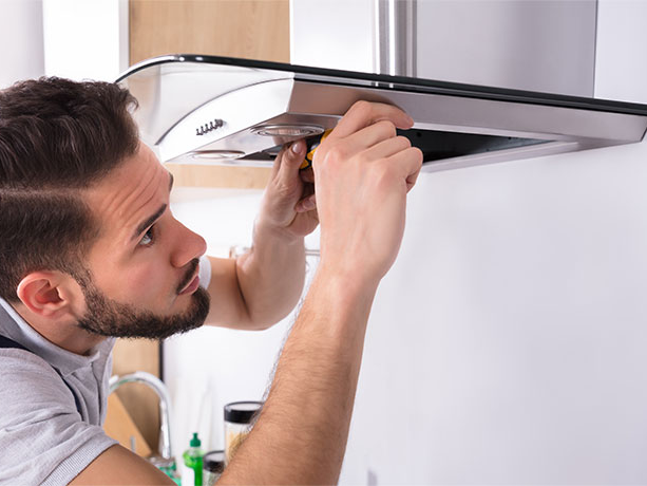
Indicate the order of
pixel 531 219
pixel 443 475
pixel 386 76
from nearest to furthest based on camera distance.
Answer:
pixel 386 76
pixel 531 219
pixel 443 475

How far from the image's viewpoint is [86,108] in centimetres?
89

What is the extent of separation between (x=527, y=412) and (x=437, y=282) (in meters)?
0.27

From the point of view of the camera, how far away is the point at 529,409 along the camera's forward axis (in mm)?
1104

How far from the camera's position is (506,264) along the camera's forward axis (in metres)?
1.12

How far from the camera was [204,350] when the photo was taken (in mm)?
2020

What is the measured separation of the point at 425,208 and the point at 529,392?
0.37 meters

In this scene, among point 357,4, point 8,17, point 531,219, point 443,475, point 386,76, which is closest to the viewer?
point 386,76

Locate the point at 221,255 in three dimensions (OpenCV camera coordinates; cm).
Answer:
(-25, 3, 176)

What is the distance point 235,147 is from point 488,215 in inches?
17.9

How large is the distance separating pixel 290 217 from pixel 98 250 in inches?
12.7

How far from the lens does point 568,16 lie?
3.07 ft

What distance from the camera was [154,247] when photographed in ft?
3.02

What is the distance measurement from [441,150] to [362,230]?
17.3 inches

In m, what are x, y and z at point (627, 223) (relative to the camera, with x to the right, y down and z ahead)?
(0.39, -0.03, 0.95)

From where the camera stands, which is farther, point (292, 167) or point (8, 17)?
point (8, 17)

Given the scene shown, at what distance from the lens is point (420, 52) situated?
795mm

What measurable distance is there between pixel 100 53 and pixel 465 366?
1040 mm

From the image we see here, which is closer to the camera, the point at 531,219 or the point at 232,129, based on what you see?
the point at 232,129

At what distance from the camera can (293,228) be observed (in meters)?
1.16

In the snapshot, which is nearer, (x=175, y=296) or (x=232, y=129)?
(x=232, y=129)

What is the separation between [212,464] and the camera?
163 cm

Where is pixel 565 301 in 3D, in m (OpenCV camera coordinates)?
(0.34, 0.08, 1.03)
